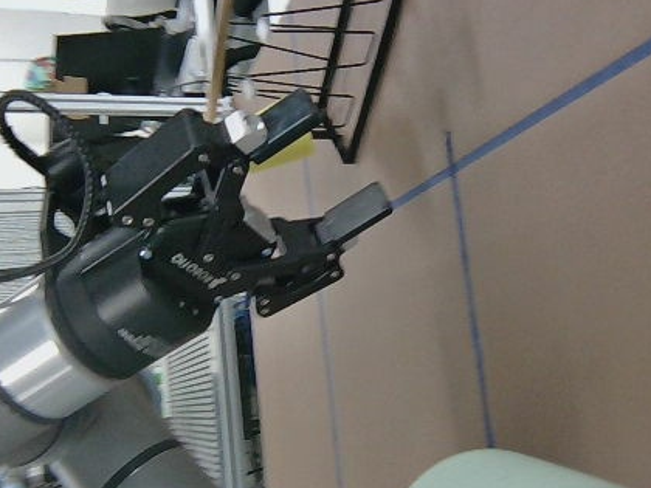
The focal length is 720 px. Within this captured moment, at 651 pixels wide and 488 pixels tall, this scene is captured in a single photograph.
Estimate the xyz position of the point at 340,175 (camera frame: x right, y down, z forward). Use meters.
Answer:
(0.020, -0.091, 0.958)

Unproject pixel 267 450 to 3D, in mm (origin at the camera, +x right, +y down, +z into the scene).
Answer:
(-110, 391, 1356)

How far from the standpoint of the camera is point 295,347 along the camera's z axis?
117.5cm

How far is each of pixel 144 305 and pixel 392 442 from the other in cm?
50.9

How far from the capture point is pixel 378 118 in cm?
83.7

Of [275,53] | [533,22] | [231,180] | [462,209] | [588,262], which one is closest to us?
[231,180]

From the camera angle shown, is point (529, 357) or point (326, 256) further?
point (529, 357)

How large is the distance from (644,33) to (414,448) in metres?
0.501

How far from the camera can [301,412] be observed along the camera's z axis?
45.50 inches

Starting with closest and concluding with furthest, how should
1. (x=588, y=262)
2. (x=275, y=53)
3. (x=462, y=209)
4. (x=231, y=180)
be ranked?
(x=231, y=180)
(x=588, y=262)
(x=462, y=209)
(x=275, y=53)

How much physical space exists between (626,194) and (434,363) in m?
0.313

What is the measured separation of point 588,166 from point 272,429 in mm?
955

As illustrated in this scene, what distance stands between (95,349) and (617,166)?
1.172ft

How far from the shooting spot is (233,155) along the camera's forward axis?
40.7 cm

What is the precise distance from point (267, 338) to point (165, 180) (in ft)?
3.143

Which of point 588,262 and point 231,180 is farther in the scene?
point 588,262

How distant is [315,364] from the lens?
1.080 metres

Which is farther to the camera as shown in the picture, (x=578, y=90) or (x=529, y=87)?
(x=529, y=87)

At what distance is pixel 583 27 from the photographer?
0.511m

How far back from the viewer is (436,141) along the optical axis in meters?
0.716

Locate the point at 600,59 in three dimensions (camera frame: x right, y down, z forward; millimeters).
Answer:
(191, -128, 496)

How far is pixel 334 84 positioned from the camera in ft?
3.148

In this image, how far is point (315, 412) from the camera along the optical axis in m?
1.090
